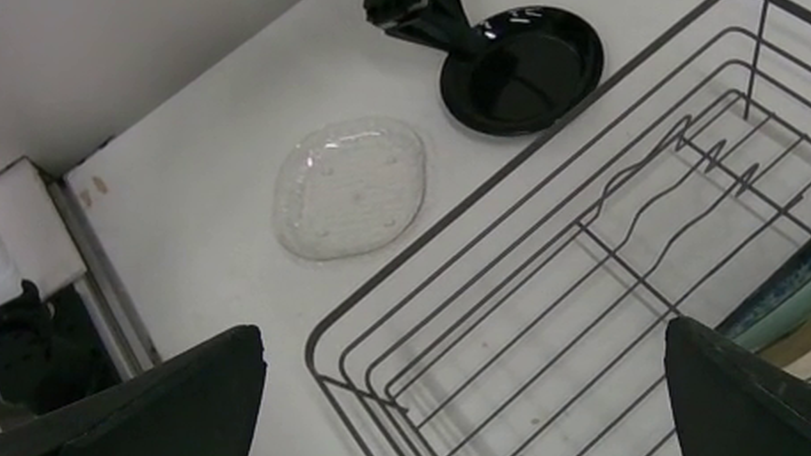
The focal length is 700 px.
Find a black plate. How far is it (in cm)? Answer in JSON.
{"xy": [538, 64], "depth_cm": 63.9}
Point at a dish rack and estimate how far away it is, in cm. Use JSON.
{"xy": [490, 369], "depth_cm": 52.3}
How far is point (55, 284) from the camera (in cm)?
66.0
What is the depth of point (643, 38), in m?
0.636
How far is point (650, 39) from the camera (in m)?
0.633
